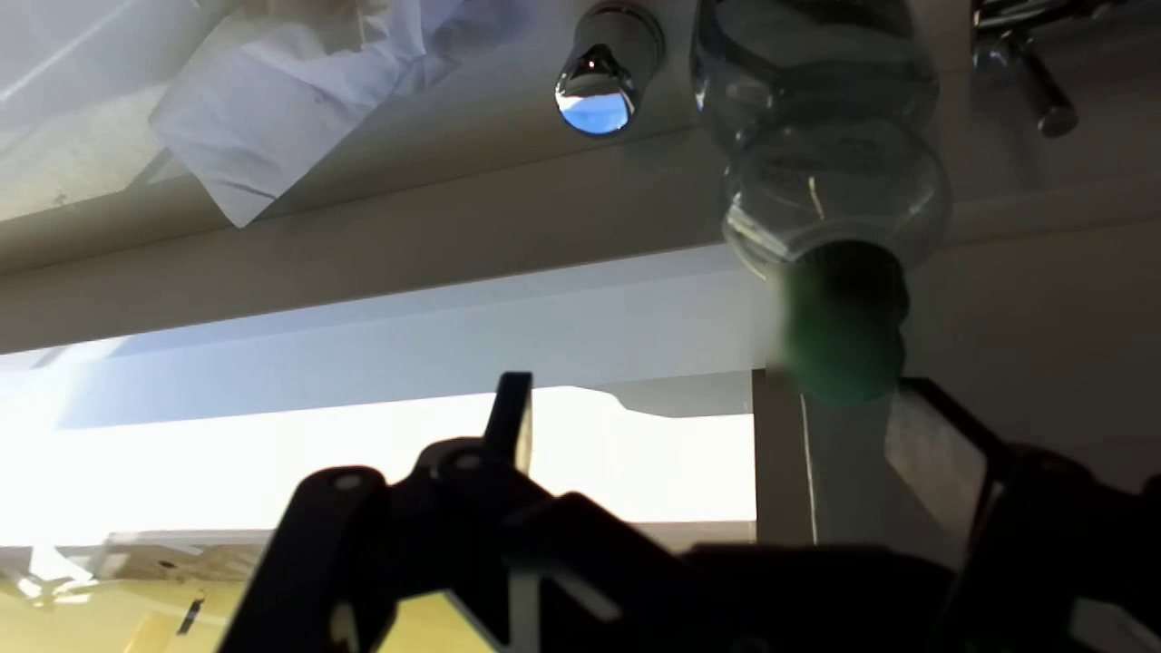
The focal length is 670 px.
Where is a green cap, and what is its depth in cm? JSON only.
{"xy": [844, 277], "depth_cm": 15.7}
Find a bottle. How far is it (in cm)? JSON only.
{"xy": [816, 82], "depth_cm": 19.3}
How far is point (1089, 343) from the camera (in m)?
0.244
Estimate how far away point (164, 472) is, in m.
0.626
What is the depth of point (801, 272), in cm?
16.7
